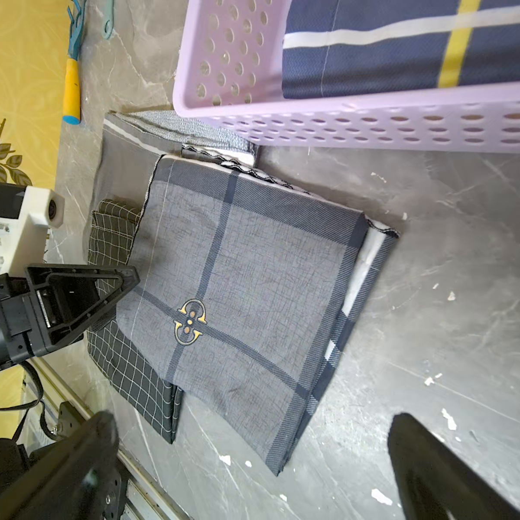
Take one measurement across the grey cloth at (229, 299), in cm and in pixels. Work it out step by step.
Real size ≈ 18.6 cm
Edge pixels: (195, 395), (271, 183)
Size in the image = √((271 - 195)² + (395 - 183)²) = 225 px
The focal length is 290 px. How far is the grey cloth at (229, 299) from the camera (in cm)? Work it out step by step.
Distance = focal length · real size / size in the image = 290 · 18.6 / 225 = 24.0 cm
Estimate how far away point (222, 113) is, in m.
0.187
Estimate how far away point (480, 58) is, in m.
0.141
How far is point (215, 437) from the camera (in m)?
0.276
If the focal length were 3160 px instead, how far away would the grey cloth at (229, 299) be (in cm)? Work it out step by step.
Distance = focal length · real size / size in the image = 3160 · 18.6 / 225 = 261.2 cm
